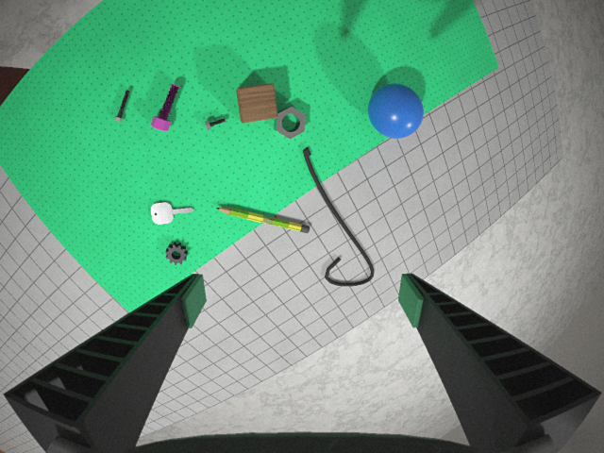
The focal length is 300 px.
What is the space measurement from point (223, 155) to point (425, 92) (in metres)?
0.278

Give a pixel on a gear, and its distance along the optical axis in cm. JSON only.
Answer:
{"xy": [176, 258], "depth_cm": 35.9}

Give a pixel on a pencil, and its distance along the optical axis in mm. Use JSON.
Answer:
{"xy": [265, 219], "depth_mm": 367}

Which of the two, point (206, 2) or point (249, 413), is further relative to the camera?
point (249, 413)

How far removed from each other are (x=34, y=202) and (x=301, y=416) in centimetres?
224.5

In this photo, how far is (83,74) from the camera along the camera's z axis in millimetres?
249

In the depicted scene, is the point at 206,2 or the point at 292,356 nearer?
the point at 206,2

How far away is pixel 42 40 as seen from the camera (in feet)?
2.391

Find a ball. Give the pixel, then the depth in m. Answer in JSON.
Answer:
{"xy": [395, 110], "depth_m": 0.300}

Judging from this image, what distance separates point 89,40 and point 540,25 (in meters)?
2.324

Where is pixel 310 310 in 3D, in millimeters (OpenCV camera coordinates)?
(14, 128, 454)

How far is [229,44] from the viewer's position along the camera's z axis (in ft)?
0.935

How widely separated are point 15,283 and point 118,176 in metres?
0.259

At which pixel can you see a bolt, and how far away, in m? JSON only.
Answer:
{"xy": [213, 123], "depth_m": 0.309}

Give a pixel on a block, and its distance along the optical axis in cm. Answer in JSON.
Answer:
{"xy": [257, 103], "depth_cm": 28.6}

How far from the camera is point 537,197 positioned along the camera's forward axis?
5.782 feet

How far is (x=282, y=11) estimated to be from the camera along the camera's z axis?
0.928 feet

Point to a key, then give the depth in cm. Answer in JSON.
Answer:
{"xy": [166, 212], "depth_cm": 33.6}

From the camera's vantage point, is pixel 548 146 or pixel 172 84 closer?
pixel 172 84

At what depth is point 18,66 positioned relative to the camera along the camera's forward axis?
72.8cm

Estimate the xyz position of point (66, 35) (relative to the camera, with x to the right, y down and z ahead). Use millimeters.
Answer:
(-266, -216, 222)

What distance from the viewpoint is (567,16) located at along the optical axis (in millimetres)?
1247

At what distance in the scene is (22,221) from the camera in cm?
28.3
